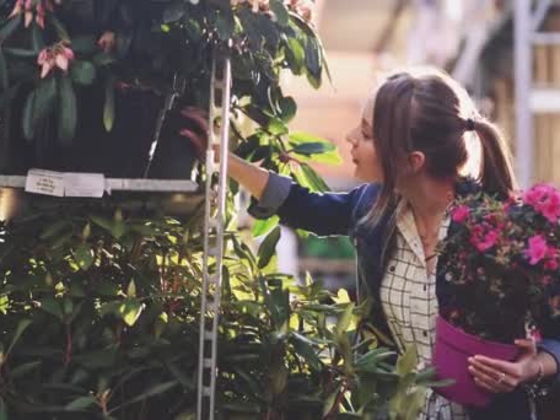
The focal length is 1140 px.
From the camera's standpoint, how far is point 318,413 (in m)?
2.14

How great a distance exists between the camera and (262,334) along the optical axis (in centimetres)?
222

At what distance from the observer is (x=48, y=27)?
211 centimetres

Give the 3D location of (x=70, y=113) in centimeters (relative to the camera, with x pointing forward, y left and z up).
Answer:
(202, 37, 17)

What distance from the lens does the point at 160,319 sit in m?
2.16

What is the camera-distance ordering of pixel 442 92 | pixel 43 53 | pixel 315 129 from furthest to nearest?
pixel 315 129 > pixel 442 92 > pixel 43 53

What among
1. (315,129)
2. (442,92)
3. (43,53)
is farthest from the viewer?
(315,129)

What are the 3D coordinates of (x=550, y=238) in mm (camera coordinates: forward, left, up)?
(2122, -501, -53)

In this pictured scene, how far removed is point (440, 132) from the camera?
2.43 metres

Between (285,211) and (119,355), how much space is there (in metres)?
0.61

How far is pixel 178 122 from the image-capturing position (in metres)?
2.29

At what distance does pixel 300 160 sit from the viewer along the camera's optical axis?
264cm

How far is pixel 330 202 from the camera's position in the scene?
8.51 feet

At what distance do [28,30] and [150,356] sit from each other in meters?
0.64

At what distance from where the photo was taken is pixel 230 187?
8.45 ft

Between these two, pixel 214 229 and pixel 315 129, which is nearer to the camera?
pixel 214 229

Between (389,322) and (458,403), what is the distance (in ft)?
0.91

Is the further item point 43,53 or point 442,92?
point 442,92

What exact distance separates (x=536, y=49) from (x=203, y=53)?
378 inches

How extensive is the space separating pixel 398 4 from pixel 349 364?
1309 cm

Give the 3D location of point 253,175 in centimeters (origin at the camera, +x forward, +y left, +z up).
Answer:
(247, 6, 8)

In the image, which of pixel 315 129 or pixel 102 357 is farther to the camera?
pixel 315 129

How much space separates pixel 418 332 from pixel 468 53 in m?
9.41
